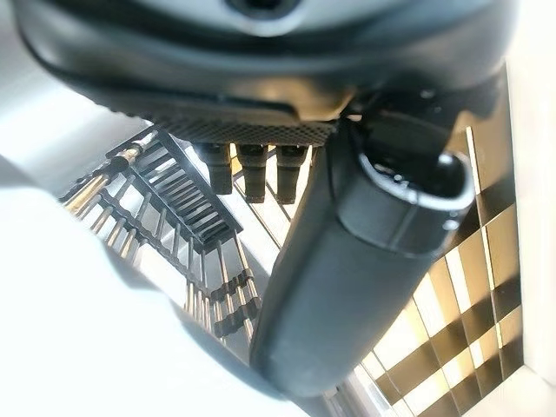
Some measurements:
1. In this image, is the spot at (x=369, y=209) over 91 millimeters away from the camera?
nope
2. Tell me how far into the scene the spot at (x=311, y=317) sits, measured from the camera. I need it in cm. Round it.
7 centimeters
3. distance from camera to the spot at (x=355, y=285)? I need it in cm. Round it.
6 centimeters
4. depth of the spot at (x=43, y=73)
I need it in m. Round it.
0.38 meters
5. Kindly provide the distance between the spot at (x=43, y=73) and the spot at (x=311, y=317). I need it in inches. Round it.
21 inches
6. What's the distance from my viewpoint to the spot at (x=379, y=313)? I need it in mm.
64 millimeters
